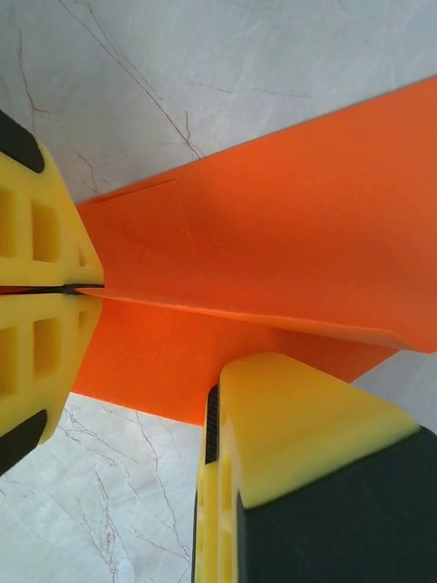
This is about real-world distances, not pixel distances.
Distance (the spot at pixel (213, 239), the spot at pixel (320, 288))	4.4 cm
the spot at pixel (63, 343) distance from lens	7.1 cm
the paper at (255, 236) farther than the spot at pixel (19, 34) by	3.2 cm
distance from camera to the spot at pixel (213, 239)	11.3 cm
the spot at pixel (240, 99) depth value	9.9 cm
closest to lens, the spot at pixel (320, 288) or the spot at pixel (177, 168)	the spot at pixel (177, 168)
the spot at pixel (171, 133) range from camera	9.9 cm
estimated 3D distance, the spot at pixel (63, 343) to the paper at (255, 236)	6.8 cm
